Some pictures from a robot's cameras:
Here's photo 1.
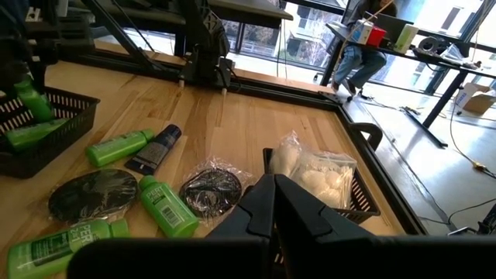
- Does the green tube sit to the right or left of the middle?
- left
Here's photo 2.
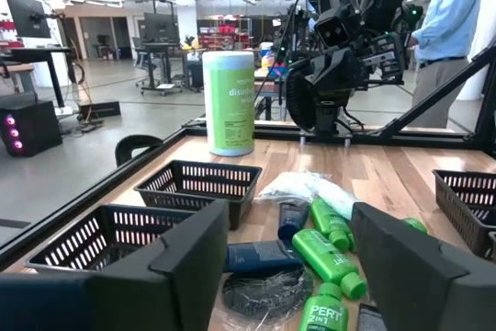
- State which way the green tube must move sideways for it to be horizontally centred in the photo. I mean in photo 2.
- left
